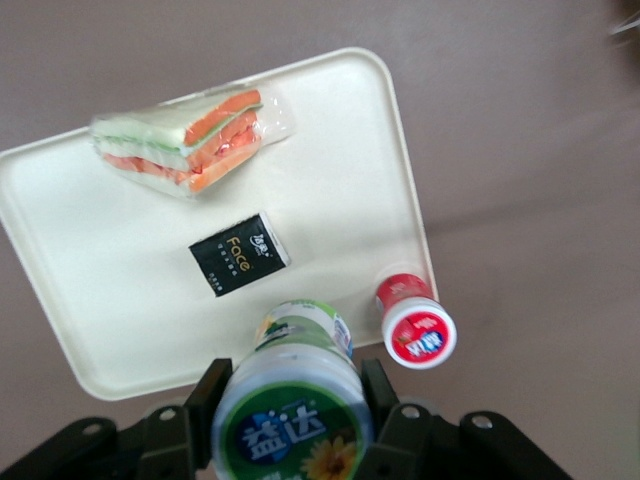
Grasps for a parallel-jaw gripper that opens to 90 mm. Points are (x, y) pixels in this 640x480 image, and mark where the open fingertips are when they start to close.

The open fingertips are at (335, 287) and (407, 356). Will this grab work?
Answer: No

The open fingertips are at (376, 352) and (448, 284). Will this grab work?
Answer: Yes

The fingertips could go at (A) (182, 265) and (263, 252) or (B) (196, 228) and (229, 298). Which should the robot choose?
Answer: B

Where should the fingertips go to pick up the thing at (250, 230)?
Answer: [[222, 220], [253, 284]]

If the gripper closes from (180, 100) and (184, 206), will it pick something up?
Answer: Yes

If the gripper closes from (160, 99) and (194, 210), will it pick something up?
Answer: Yes

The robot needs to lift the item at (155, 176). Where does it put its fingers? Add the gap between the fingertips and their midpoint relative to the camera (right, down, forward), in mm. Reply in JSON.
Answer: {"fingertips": [[163, 94], [185, 215]], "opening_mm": 86, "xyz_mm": [-108, -61, 278]}

